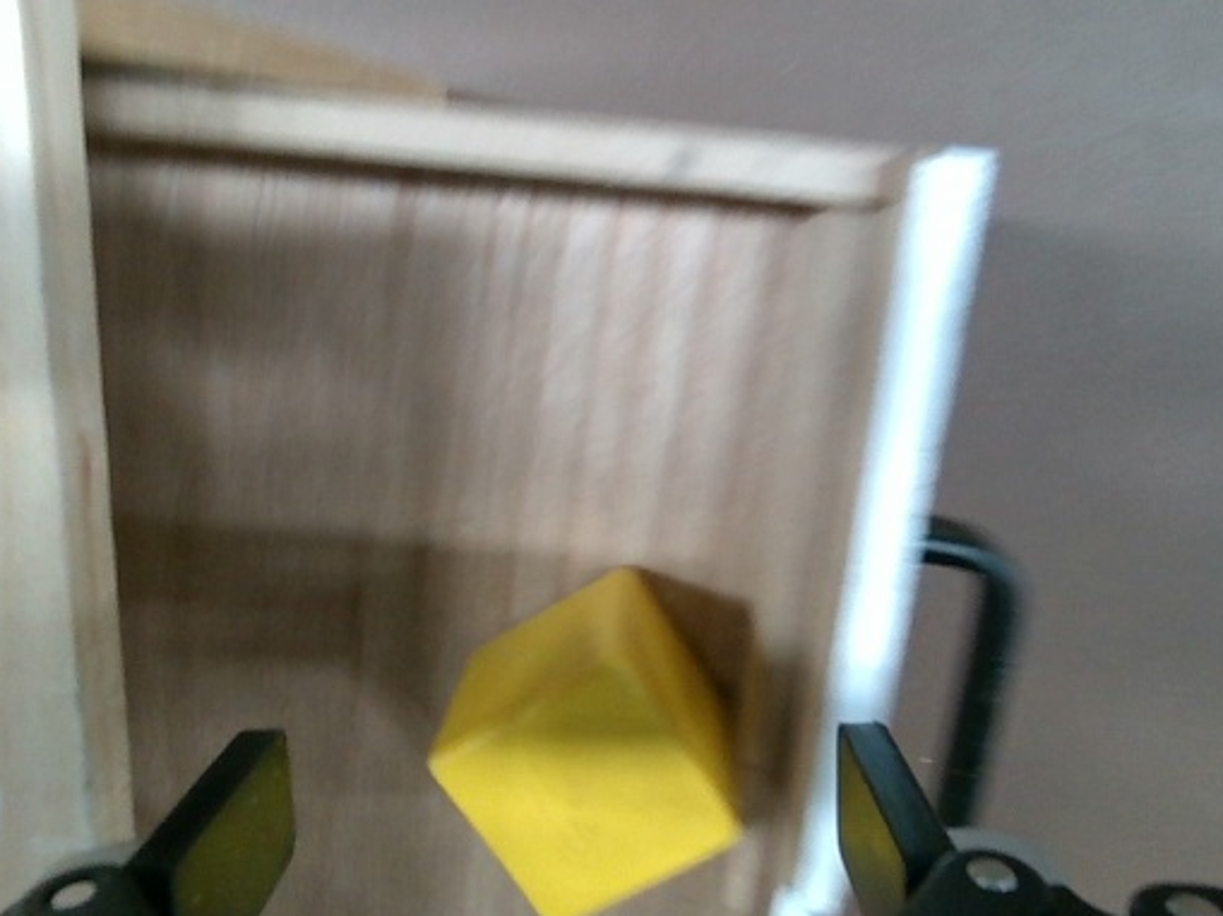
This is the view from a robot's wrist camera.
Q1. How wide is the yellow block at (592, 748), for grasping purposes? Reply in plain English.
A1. It's about 58 mm across.

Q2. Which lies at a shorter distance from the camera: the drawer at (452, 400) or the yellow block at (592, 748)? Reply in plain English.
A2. The closer one is the yellow block.

